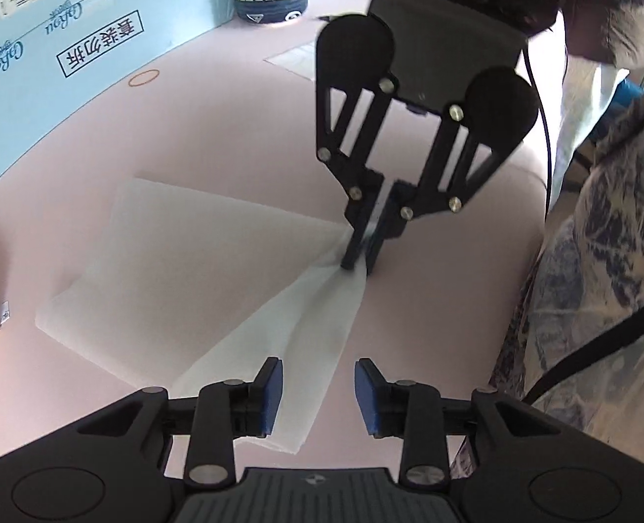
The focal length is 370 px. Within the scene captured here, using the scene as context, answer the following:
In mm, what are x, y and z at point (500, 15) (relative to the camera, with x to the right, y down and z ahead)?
(84, -118, 131)

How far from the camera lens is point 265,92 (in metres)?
0.366

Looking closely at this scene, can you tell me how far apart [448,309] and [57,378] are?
0.853ft

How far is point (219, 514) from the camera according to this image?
0.046 m

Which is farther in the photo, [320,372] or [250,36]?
[250,36]

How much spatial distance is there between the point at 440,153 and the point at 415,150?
0.123 m

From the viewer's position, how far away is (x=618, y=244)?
0.128 m

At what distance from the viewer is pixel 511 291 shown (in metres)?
0.225

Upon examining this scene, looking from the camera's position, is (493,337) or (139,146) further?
(139,146)

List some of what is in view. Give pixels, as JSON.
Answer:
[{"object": "large blue printed carton", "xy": [33, 56]}]

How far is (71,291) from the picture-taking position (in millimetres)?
229

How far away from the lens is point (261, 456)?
17.0cm

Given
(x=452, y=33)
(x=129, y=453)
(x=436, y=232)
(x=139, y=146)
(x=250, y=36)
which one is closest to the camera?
(x=129, y=453)

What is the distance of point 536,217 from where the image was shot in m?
0.265

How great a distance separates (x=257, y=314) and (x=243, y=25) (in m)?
0.509

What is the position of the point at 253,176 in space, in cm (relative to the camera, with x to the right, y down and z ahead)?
(-5.5, -6.8, 28.7)

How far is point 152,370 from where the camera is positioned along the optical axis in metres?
0.196

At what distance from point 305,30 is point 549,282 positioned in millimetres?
481
